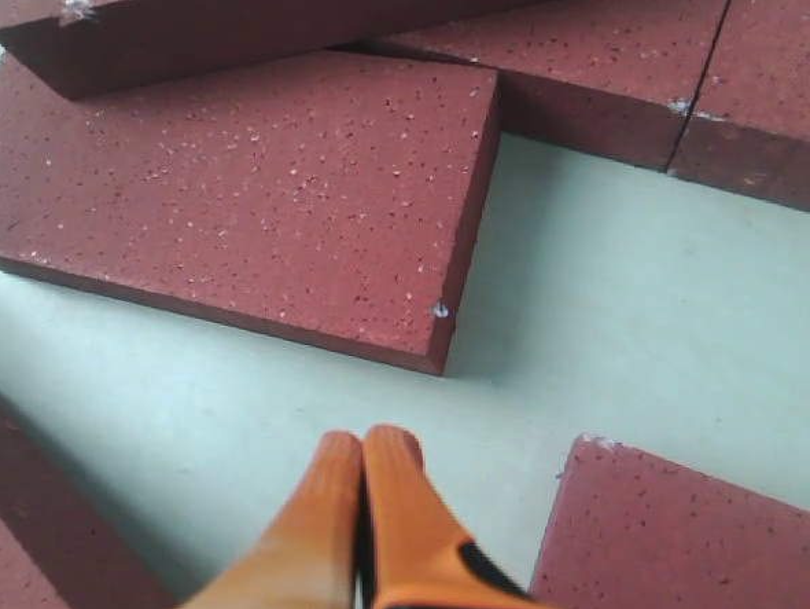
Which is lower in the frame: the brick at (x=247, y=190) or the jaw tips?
the jaw tips
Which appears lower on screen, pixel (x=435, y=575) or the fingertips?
pixel (x=435, y=575)
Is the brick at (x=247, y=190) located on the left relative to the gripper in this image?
yes
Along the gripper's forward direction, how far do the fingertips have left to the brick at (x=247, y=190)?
approx. 17.7 cm
